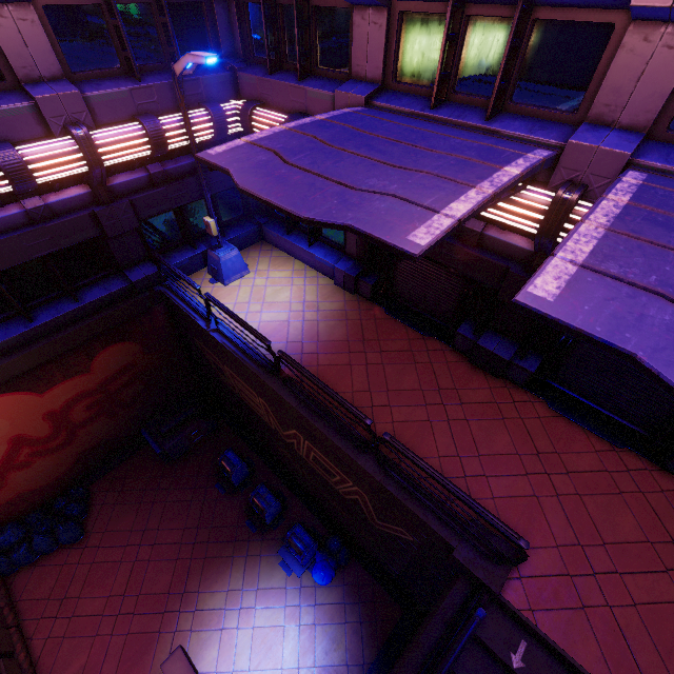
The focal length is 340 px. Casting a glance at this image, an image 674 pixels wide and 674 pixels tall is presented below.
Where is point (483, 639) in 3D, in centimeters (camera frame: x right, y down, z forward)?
(245, 505, 562)

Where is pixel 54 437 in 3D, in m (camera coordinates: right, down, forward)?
(-9.13, 3.25, 10.88)

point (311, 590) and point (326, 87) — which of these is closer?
point (326, 87)

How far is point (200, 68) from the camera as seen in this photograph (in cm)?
926

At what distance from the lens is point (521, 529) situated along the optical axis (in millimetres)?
6426

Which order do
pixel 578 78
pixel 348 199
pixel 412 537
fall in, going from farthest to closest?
1. pixel 412 537
2. pixel 578 78
3. pixel 348 199

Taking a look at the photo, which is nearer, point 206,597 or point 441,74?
point 441,74

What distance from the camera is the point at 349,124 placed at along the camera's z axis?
6.09 metres

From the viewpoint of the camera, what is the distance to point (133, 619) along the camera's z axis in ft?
32.1

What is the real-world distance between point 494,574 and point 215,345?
8345mm

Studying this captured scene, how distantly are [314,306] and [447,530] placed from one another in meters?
7.00

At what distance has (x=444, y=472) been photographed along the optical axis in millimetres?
7160

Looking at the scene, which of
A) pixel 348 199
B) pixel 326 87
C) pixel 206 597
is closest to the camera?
pixel 348 199

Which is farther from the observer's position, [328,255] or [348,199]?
[328,255]

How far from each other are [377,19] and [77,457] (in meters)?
15.5

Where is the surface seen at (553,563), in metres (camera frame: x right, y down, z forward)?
(3.88, 4.07, 6.04)

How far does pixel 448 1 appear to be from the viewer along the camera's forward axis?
5883 mm

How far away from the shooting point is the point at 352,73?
7691 mm

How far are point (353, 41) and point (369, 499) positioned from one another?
33.4ft

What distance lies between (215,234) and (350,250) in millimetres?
4276

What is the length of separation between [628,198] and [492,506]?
5.70 meters

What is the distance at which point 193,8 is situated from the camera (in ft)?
28.8

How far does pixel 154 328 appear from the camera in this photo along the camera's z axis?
1159 centimetres
